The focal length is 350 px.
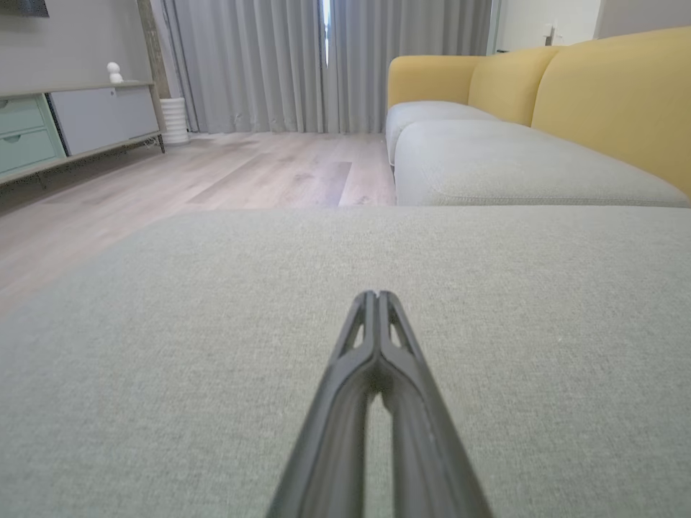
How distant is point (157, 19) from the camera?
3315 millimetres

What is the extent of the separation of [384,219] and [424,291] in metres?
0.165

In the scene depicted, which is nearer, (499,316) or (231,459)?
(231,459)

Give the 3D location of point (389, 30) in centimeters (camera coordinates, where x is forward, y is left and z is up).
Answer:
(318.3, -39.2, 205.3)

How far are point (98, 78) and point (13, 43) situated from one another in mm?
623

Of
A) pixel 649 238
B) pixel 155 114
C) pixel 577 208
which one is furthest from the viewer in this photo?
pixel 155 114

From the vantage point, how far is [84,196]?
6.015 ft

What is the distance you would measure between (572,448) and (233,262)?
0.293 metres

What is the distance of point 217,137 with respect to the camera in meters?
3.326

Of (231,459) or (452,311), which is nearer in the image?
(231,459)

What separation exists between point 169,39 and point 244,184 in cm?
241.0

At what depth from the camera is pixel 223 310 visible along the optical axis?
0.268 meters

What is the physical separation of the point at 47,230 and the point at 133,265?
4.816 feet

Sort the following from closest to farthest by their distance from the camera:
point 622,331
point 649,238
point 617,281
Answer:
point 622,331 < point 617,281 < point 649,238

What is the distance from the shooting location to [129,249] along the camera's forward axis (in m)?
0.396

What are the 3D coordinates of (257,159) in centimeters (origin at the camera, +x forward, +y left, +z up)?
(252.7, 60.7, 69.1)

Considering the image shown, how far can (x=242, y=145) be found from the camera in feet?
9.809

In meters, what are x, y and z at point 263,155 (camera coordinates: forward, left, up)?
(2.615, 0.587, 0.747)

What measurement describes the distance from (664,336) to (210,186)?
1982 millimetres

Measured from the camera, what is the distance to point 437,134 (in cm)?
113.7

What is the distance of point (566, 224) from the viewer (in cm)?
37.5

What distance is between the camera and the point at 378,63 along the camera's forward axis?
10.842ft

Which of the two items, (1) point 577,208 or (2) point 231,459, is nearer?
(2) point 231,459
